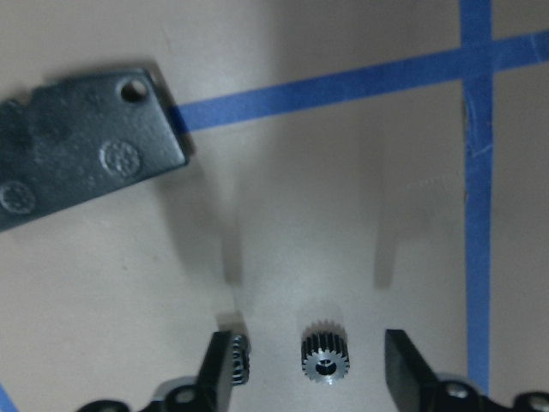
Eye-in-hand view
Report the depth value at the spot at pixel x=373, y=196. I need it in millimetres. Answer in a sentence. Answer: The spot at pixel x=373, y=196 appears at a camera distance of 157 mm.
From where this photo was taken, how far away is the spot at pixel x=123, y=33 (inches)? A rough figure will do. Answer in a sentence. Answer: Looking through the camera, the spot at pixel x=123, y=33 is about 5 in away.
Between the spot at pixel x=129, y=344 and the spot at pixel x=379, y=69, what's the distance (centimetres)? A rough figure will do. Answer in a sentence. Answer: The Euclidean distance from the spot at pixel x=129, y=344 to the spot at pixel x=379, y=69 measures 16 cm.
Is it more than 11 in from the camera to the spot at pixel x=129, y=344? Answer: Nope
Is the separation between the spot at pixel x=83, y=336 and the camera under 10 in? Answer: Yep
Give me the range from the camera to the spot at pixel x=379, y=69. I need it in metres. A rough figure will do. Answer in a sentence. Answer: Seen from the camera, the spot at pixel x=379, y=69 lies at a depth of 0.14 m.
